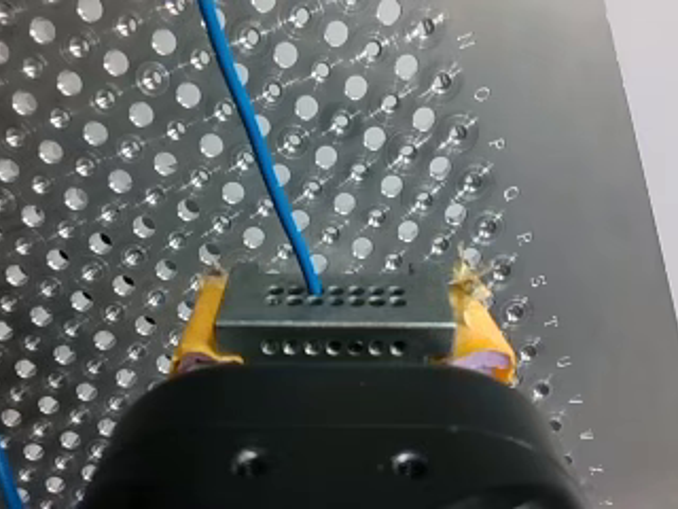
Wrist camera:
Q: What is the depth separation between the spot at pixel <492, 191> and the spot at pixel <662, 81>, the farther of the two?
a. 10.1 inches
b. 19.8 inches
c. 5.2 inches
A: b
Q: From the camera's point of view, is the perforated table at <45, 213> more than 24 inches away?
a. No
b. Yes
A: a
Q: Is the spot at pixel <346, 204> nearer to the camera than the dark grey connector at <331, 319>, or the other way round?
a. the spot at pixel <346, 204>
b. the dark grey connector at <331, 319>
A: b
Q: For the log: distance between the dark grey connector at <331, 319> and the spot at pixel <465, 153>?
a. 2.6 inches
b. 1.7 inches
c. 6.2 inches
d. 4.0 inches
A: c
Q: What's the camera's distance to the spot at pixel <469, 102>?
a. 13.6 inches
b. 9.5 inches
c. 19.6 inches
A: b
Q: Estimate depth: the spot at pixel <465, 153>.
a. 14.2 inches
b. 6.7 inches
c. 9.8 inches
d. 20.7 inches
A: c
Q: In this picture, how far from the camera is the spot at pixel <94, 285>?
a. 10.6 inches
b. 5.2 inches
A: a
Q: Can you estimate how far the perforated table at <45, 213> is from the spot at pixel <346, 204>?
a. 10.3 inches
b. 4.8 inches
A: b
